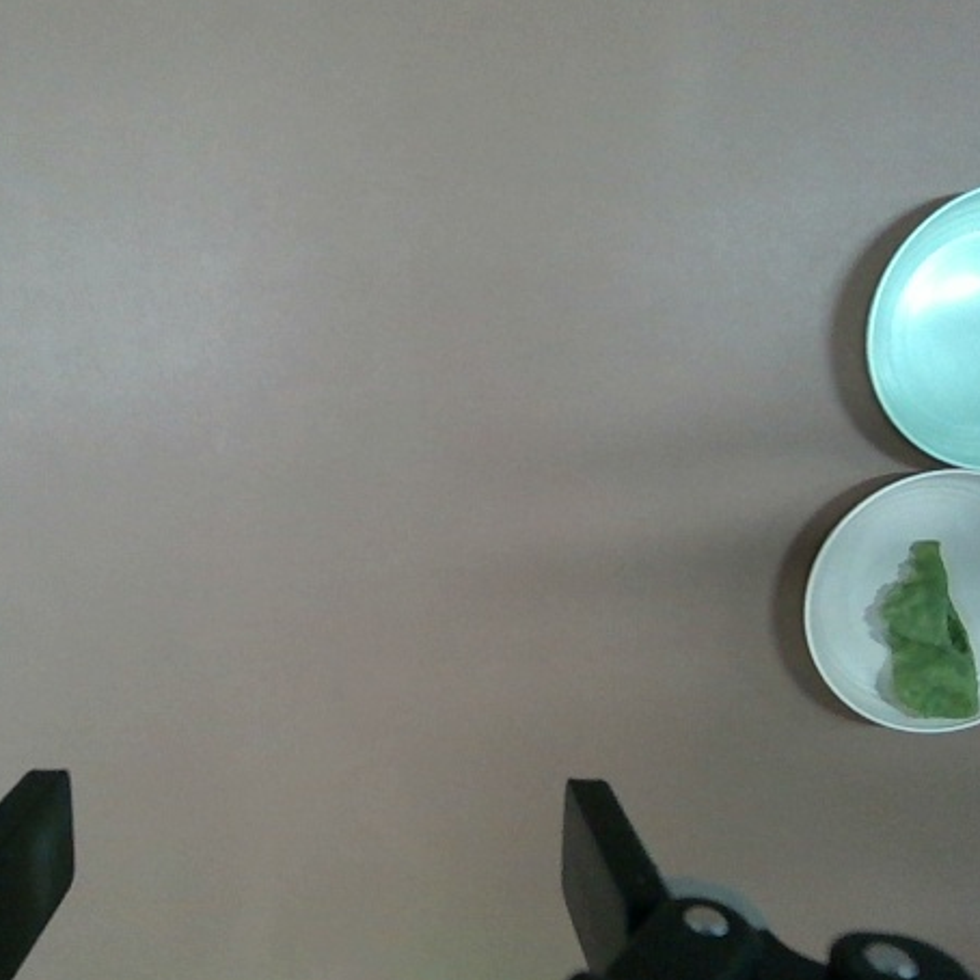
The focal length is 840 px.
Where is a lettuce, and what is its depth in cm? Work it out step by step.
Pixel: (927, 635)
Edge pixels: (906, 554), (942, 717)
Apparent size = sqrt((942 - 906)**2 + (717 - 554)**2) = 167 px
True size ~ 12.3 cm
Distance from the camera = focal length * true size / apparent size = 840 * 12.3 / 167 = 61.9 cm
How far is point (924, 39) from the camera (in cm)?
56.4
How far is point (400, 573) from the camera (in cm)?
63.1
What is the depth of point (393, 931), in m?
0.679
